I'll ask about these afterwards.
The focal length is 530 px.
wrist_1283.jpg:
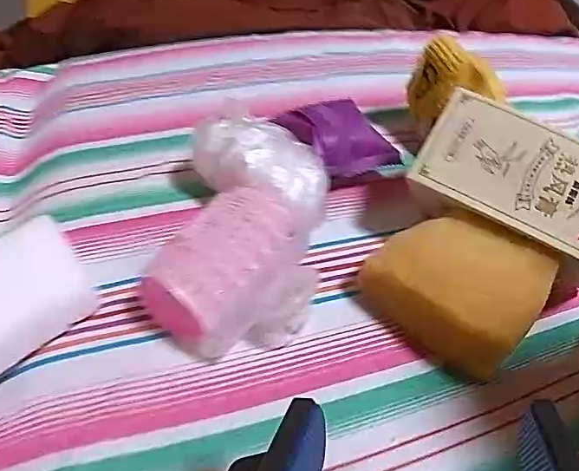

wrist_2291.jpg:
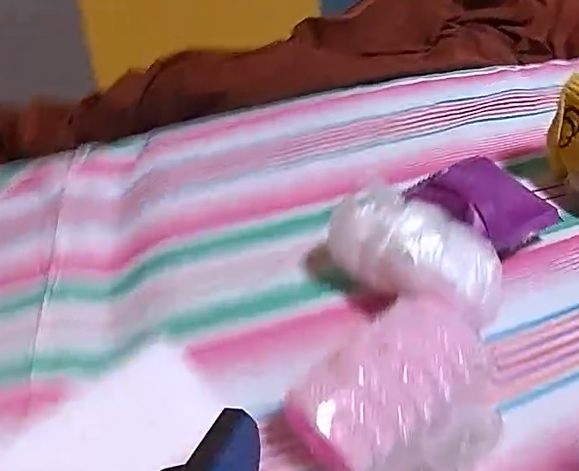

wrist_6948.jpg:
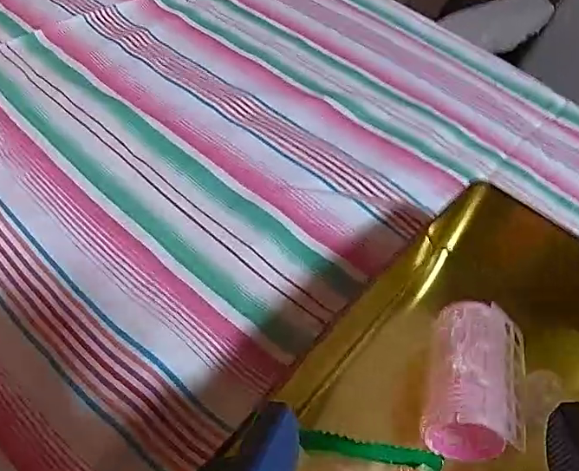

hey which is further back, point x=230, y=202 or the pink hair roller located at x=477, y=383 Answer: Point x=230, y=202.
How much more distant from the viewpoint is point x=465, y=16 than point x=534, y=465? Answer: About 0.417 m.
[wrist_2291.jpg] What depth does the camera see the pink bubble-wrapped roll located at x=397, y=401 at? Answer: About 0.151 m.
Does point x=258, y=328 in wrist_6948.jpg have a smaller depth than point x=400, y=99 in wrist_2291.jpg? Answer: Yes.
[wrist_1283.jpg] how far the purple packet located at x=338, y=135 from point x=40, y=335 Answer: About 0.164 m.
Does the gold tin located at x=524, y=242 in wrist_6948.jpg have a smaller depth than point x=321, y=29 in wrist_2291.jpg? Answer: Yes.
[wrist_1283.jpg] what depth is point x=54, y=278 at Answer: About 0.199 m.
